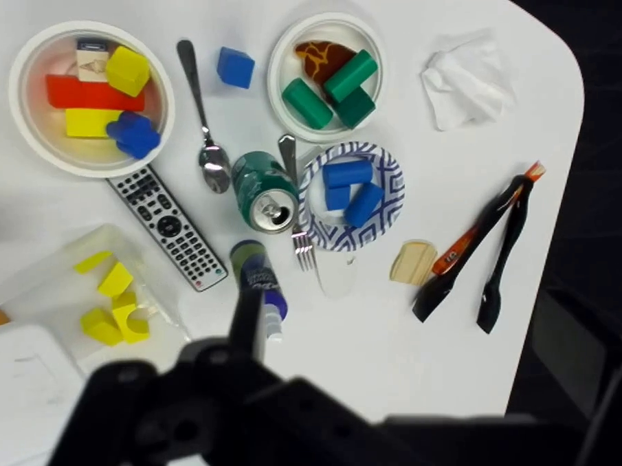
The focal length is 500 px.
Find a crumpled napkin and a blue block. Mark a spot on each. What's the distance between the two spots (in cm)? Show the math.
Crumpled napkin: pixel (467, 81), depth ≈ 62.7 cm
Blue block: pixel (235, 68), depth ≈ 54.7 cm
Gap across the image ≈ 27.8 cm
Depth gap = 62.7 - 54.7 = 8.0 cm
Straight-line distance = √(gap across the image² + depth gap²) = √(27.8² + 8.0²) = 28.9 cm
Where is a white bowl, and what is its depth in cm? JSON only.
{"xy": [17, 100], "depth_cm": 48.8}
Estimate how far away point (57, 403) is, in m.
0.578
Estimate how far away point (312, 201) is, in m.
0.672
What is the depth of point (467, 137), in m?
0.694
